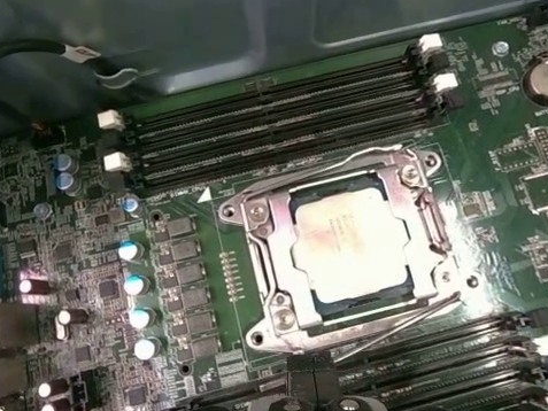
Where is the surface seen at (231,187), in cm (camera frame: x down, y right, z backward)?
(-0.8, -1.9, -20.6)

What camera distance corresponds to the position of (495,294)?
0.192 metres

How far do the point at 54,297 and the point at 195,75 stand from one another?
0.118 metres

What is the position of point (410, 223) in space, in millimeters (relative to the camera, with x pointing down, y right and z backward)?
(8, 58, -193)

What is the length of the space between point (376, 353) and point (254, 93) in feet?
0.413

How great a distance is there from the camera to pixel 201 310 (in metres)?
0.191

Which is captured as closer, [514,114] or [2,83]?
[2,83]

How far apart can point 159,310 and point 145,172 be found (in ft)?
0.200

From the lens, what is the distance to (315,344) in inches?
7.44

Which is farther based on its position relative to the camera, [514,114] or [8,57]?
[514,114]

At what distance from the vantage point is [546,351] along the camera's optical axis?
0.170 m

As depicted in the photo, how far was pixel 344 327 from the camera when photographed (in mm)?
189

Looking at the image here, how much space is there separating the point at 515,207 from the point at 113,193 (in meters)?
0.181

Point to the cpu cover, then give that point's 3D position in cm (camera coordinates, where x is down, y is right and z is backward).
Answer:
(429,219), at (0.6, 6.7, -19.4)

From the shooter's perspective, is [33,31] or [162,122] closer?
[33,31]

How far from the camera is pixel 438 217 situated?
0.639 feet

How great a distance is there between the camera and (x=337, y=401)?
11.6 centimetres

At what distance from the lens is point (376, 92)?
210mm
